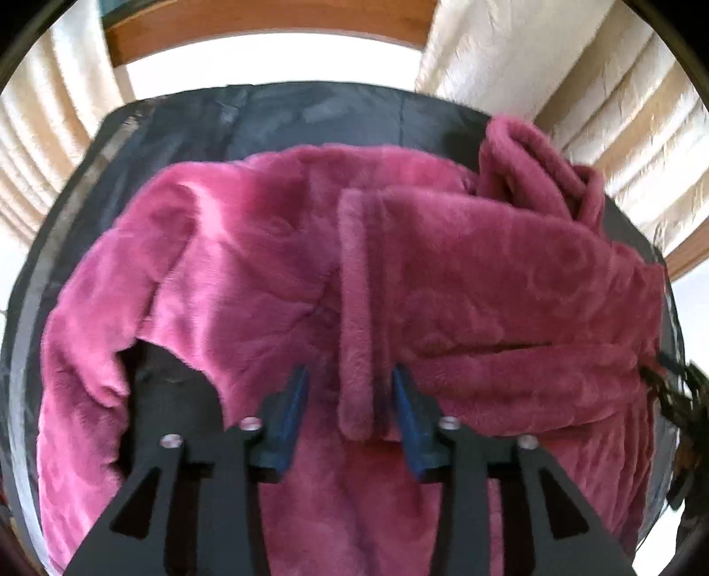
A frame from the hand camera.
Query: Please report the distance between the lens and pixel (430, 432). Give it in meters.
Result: Around 0.07m
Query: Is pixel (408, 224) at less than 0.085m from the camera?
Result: No
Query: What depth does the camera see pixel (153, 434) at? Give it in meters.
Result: Around 0.14m
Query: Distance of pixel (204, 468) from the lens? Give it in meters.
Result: Around 0.06m
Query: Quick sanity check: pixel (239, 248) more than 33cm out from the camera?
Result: No
